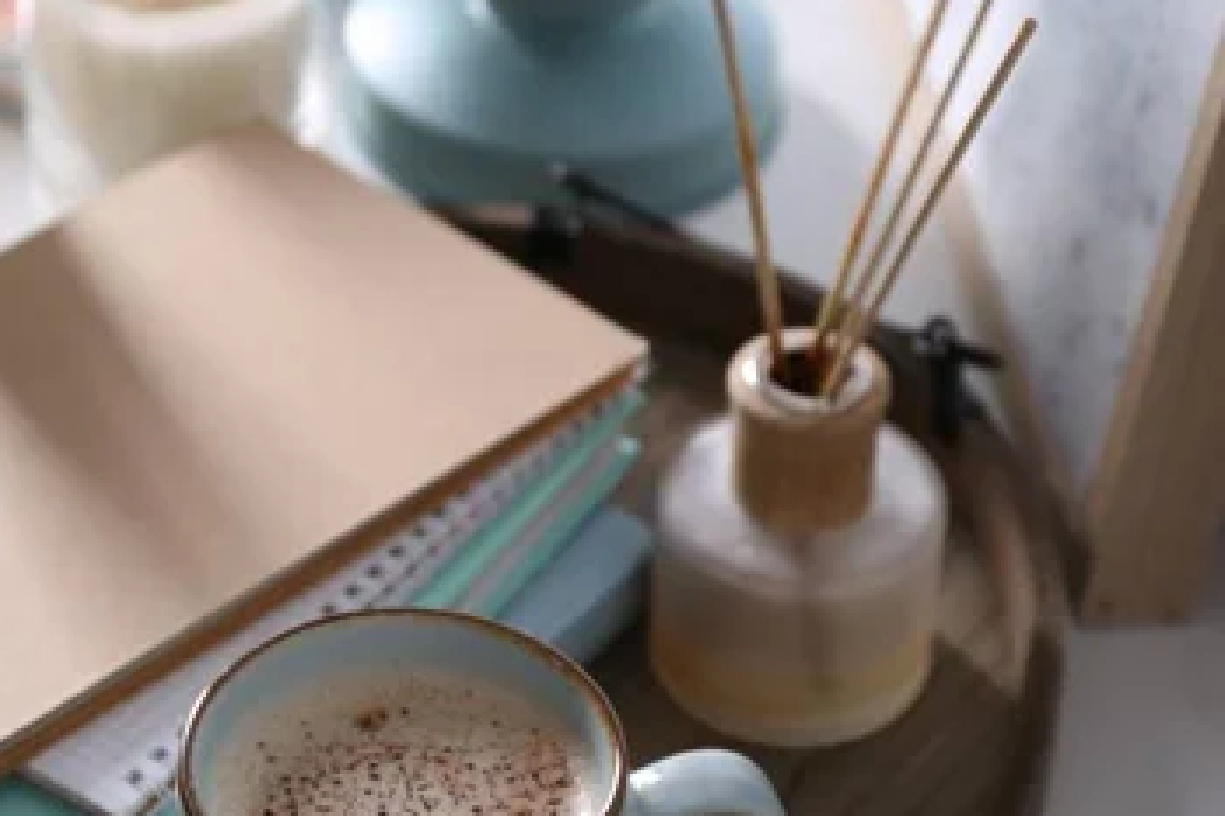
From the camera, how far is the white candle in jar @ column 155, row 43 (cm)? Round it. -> 101 cm, roughly.
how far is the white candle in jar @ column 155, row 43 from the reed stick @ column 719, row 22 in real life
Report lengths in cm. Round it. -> Around 16 cm.
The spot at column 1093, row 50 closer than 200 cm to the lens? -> yes
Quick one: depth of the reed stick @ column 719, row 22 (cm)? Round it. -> The camera is 92 cm from the reed stick @ column 719, row 22.
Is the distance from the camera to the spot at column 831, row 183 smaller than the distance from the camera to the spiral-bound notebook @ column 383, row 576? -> no
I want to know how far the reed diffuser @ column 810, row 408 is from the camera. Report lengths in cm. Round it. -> Approximately 89 cm.
